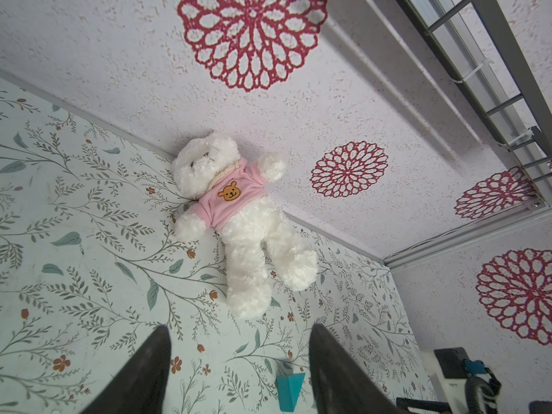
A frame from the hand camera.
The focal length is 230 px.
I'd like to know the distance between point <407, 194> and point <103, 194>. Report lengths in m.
0.667

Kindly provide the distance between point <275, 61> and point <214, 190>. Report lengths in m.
0.218

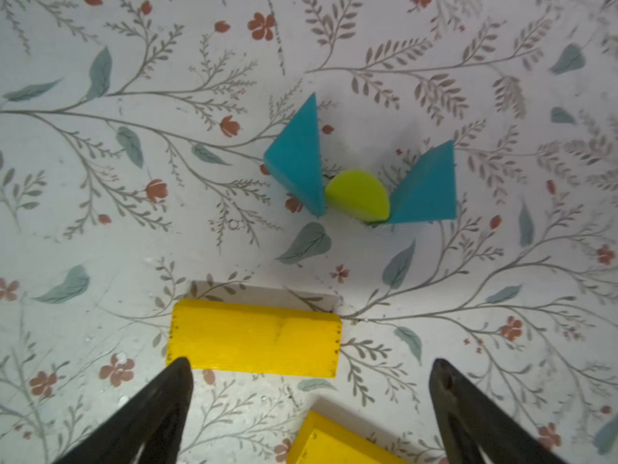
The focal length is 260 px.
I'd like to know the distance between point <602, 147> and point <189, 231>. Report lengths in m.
0.294

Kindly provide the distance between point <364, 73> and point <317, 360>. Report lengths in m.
0.164

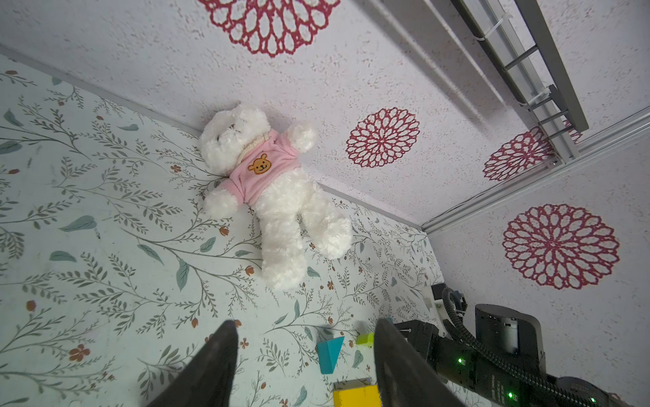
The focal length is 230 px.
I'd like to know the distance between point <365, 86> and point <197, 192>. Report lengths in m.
0.349

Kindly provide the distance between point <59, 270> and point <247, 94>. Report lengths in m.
0.346

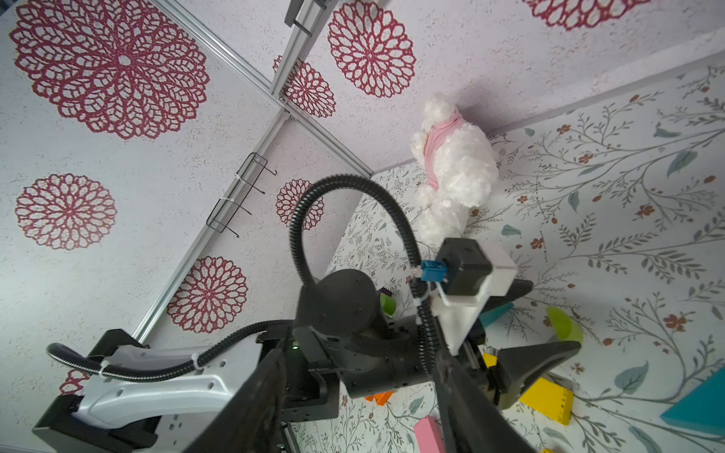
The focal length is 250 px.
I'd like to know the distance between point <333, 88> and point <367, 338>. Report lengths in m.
0.679

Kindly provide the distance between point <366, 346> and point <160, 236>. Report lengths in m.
0.752

